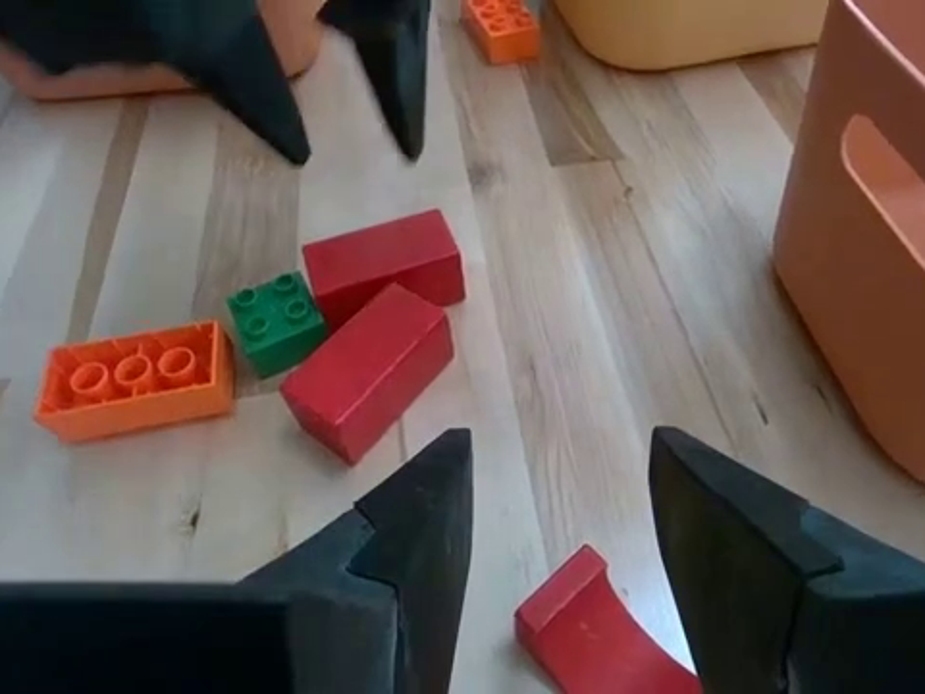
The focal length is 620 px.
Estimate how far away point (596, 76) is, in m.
0.374
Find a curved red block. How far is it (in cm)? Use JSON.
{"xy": [598, 654], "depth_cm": 18.3}
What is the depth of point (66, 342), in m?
0.267
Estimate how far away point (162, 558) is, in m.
0.212
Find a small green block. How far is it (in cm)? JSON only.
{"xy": [282, 328], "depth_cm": 24.6}
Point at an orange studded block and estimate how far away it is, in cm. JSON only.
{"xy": [139, 382], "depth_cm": 22.8}
